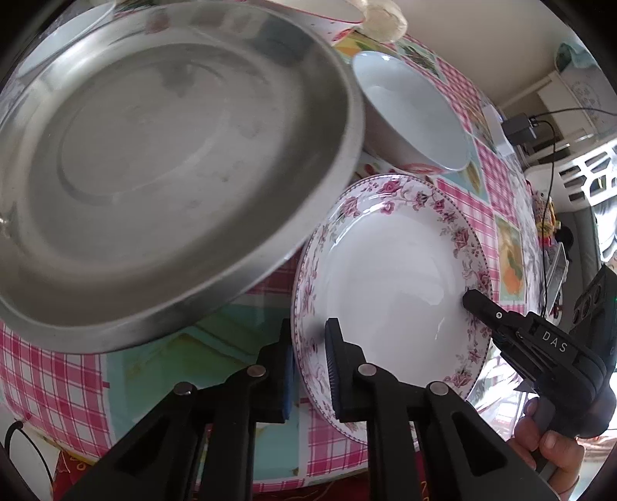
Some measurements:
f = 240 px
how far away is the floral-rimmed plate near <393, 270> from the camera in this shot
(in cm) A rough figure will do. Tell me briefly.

15 centimeters.

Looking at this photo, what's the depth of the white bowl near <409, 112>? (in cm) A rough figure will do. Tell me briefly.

Roughly 16 centimeters from the viewpoint.

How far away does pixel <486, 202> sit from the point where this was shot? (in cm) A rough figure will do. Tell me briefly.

Around 23 centimeters.

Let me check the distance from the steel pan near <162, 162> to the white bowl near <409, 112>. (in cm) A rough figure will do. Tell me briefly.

Best guess: 19 centimeters.

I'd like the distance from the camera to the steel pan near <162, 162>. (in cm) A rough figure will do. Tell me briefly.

About 9 centimeters from the camera.

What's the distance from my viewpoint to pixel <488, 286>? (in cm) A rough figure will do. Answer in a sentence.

That's 16 centimeters.

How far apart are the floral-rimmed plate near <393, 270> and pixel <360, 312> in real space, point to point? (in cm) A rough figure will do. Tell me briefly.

4 centimeters

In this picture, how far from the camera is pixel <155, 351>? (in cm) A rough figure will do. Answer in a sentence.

It's 10 centimeters away.

